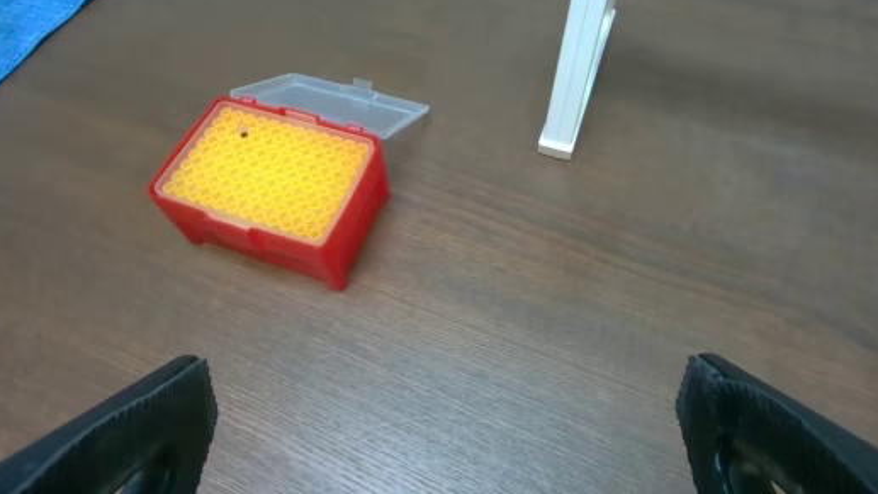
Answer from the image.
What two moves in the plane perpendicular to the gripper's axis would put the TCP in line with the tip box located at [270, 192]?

left by 10.7 centimeters, down by 7.8 centimeters

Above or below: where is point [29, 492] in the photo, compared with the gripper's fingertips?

below

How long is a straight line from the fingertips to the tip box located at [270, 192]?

~25.3 centimeters

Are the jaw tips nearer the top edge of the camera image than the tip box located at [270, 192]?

no

